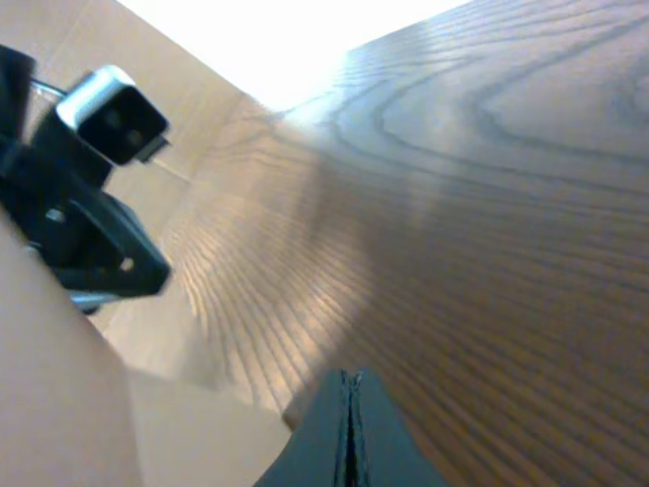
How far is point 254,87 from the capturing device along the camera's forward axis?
33.77 inches

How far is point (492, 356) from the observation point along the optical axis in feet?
0.568

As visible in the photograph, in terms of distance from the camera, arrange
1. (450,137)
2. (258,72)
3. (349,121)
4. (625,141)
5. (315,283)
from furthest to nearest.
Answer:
(258,72)
(349,121)
(315,283)
(450,137)
(625,141)

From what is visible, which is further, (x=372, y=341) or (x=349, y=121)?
(x=349, y=121)

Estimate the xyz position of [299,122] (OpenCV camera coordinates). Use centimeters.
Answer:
(-2.9, -14.4, 52.2)

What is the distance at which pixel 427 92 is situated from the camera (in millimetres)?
311

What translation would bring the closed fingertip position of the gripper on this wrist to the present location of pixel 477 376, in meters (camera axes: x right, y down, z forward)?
(0.057, 0.019, 0.079)

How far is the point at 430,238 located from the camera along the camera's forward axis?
0.237 metres

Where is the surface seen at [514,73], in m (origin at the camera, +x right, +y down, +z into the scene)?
(0.108, -0.097, 0.243)

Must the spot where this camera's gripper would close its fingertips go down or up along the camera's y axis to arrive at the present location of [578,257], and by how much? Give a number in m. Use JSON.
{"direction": "up", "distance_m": 0.029}

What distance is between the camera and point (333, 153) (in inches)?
15.81

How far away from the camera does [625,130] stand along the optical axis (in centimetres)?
17.0

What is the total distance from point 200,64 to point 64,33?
0.724ft

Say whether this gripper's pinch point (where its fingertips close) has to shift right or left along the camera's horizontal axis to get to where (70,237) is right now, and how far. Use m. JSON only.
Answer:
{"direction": "left", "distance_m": 0.132}

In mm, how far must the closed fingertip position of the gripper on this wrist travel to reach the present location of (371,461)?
36

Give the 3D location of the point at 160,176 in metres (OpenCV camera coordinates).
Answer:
(-0.320, -0.131, 0.876)

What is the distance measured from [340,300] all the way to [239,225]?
27.4cm

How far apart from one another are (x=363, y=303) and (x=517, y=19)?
200mm

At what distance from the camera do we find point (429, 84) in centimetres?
31.5

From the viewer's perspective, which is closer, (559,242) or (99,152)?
(559,242)

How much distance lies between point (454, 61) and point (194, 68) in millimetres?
666

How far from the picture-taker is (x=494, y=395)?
0.165 meters

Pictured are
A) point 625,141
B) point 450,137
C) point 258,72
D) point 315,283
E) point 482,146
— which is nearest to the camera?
point 625,141

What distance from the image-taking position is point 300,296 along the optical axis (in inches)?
12.77

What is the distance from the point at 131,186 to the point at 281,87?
1.243 ft

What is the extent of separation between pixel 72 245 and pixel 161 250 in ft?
2.089

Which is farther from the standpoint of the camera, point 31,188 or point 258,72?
point 258,72
